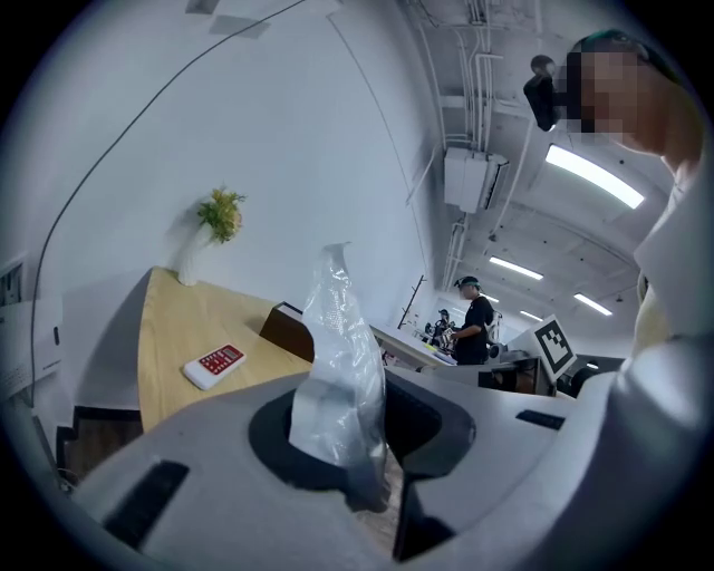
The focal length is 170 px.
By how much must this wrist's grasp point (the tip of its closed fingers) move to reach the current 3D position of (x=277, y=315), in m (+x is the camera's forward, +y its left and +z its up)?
(0.328, 0.230, -0.031)

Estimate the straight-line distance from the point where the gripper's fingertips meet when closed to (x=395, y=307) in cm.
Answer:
235.5

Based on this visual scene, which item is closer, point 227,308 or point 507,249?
point 227,308

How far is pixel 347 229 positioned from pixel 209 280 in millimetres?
792

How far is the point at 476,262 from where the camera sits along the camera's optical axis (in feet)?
11.851

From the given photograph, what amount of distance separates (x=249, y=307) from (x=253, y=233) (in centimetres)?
28.6

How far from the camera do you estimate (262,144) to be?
45.8cm

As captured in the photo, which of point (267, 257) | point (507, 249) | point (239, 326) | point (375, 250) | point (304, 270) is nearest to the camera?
point (239, 326)

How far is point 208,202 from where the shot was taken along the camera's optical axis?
0.368 metres

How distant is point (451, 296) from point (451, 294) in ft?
0.102

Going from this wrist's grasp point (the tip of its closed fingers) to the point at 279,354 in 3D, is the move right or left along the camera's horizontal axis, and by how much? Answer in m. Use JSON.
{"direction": "left", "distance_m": 0.215}

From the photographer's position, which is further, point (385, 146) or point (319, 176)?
point (385, 146)

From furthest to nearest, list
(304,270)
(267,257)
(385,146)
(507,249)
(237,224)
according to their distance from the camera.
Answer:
(507,249), (385,146), (304,270), (267,257), (237,224)

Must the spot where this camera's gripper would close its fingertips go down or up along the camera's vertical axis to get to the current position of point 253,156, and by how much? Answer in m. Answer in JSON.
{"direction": "up", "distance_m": 0.509}

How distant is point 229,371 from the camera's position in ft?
0.778

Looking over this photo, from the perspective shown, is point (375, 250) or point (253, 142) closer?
point (253, 142)

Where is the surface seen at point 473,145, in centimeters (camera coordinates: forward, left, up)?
(141.2, -137.4, 165.0)

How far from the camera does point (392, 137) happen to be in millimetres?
1020

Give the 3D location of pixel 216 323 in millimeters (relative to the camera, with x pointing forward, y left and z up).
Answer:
(344, 351, -99)

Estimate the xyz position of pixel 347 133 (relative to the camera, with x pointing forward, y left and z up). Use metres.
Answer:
(0.724, 0.053, 0.815)

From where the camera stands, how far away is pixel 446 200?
219.1 cm

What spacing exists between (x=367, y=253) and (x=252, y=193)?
940mm

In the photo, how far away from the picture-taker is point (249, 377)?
0.266 m

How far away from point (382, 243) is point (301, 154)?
989mm

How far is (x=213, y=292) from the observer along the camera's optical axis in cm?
46.8

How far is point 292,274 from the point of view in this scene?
82.0 centimetres

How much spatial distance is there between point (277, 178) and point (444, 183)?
88.93 inches
